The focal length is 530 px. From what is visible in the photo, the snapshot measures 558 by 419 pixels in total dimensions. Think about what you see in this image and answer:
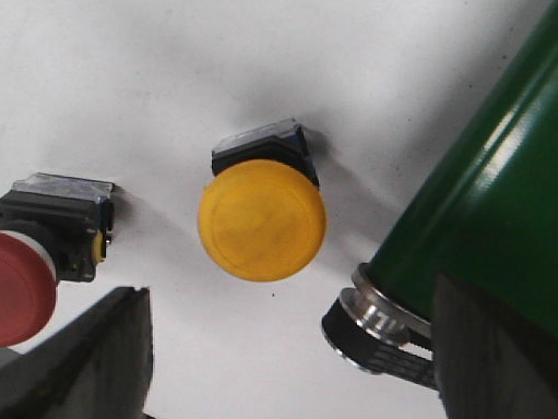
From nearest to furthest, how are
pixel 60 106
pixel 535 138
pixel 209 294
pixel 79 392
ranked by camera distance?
pixel 79 392, pixel 535 138, pixel 60 106, pixel 209 294

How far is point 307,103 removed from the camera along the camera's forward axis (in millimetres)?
220

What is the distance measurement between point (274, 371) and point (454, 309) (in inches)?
6.54

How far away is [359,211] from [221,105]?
0.248ft

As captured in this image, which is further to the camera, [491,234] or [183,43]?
[183,43]

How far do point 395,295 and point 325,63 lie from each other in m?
0.099

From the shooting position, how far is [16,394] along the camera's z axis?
72mm

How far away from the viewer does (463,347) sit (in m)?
0.106

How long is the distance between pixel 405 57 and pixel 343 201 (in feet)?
0.214

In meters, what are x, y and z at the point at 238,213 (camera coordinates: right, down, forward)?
(-0.012, 0.001, 0.156)

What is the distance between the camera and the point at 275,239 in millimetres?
159

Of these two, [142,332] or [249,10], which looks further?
[249,10]

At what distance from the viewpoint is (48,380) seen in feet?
0.250

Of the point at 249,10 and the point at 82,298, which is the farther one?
the point at 82,298

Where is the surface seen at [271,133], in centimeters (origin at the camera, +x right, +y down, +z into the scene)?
(-0.3, -2.9, 20.6)

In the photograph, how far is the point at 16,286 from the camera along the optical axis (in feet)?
0.535

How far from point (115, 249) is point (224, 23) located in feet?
0.358

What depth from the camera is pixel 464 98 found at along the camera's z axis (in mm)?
219

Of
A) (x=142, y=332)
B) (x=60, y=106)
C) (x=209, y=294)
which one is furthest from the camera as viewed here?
(x=209, y=294)

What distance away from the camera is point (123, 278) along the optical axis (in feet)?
0.808

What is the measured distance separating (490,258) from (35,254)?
139 mm

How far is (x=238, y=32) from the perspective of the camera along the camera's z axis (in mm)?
211

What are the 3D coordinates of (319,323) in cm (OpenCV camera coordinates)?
(1.9, 5.4, 25.4)
